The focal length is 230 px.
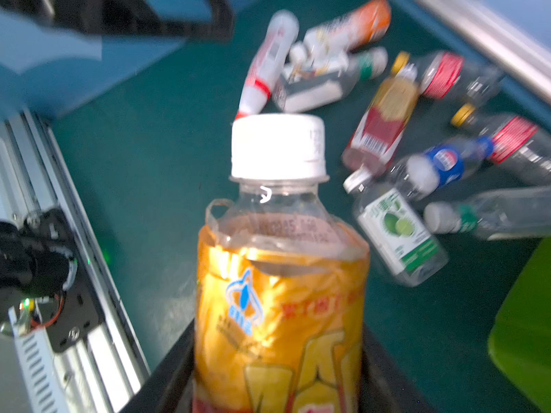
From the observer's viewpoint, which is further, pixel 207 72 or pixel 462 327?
pixel 207 72

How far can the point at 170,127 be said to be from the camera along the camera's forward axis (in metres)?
0.42

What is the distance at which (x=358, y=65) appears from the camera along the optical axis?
373mm

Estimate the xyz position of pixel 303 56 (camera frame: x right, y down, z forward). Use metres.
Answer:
(0.050, -0.249, 0.398)

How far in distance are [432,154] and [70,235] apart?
0.56 metres

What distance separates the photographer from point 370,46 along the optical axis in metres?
0.44

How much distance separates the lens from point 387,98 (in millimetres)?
345

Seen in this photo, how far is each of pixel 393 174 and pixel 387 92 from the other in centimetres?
12.0

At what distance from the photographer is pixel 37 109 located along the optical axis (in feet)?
1.41

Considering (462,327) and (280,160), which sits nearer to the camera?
(280,160)

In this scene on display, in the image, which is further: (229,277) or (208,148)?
(208,148)

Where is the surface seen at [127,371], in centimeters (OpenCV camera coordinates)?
(-20.1, 20.9, 32.4)

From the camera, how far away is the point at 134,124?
0.42 metres

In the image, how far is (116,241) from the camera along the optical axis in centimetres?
36.9

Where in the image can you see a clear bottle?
(278, 286)

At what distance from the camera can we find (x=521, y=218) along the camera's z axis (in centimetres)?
29.9

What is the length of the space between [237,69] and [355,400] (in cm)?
49.3

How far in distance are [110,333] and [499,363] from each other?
1.701 ft
